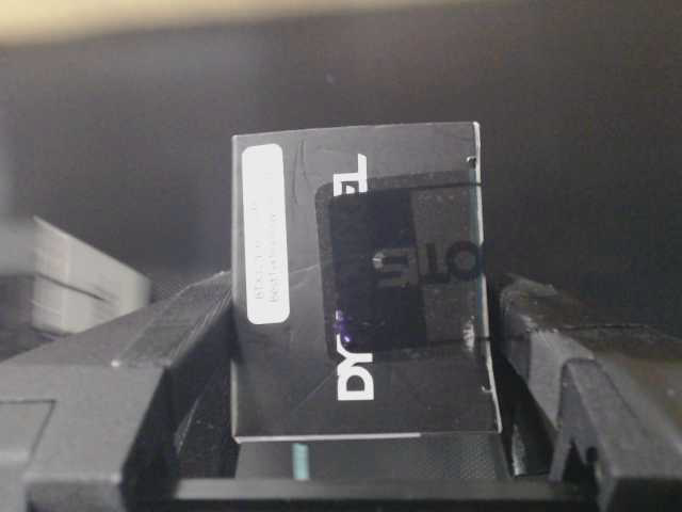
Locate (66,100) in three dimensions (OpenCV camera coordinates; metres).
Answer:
(-0.093, -0.057, 0.239)

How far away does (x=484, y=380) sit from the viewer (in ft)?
0.402

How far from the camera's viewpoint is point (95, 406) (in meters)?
0.078

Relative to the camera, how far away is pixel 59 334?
16.6cm

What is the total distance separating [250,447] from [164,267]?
63 millimetres

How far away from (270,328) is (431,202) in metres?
0.038

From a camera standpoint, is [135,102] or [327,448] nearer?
[327,448]

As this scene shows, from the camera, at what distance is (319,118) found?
22.6 cm

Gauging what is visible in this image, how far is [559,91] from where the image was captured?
0.217 meters

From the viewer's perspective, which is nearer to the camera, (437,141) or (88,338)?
(88,338)

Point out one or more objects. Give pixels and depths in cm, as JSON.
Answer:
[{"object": "box", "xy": [357, 321], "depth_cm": 12.6}]

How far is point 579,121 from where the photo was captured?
214 millimetres

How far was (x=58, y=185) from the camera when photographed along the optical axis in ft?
0.760

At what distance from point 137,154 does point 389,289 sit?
136 millimetres

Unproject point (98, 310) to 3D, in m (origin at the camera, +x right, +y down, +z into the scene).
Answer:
(-0.063, 0.012, 0.184)

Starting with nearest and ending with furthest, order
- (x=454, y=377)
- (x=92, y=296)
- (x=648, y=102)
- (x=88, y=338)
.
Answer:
(x=88, y=338), (x=454, y=377), (x=92, y=296), (x=648, y=102)

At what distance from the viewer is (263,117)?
0.749 ft

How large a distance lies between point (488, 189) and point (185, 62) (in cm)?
11.1
